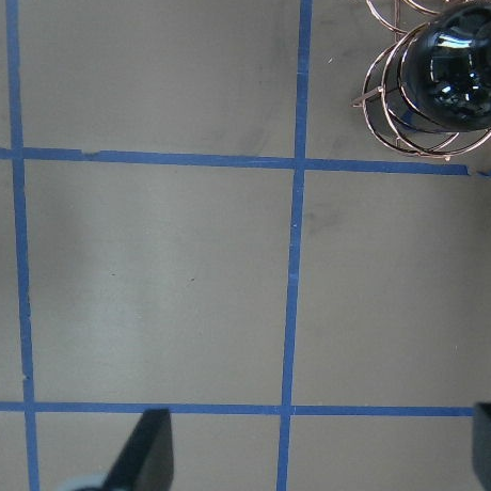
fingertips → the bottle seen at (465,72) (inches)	7.6
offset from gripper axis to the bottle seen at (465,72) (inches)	right: 3.3 and up: 5.3
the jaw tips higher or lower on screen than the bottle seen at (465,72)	lower
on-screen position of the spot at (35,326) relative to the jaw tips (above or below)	above
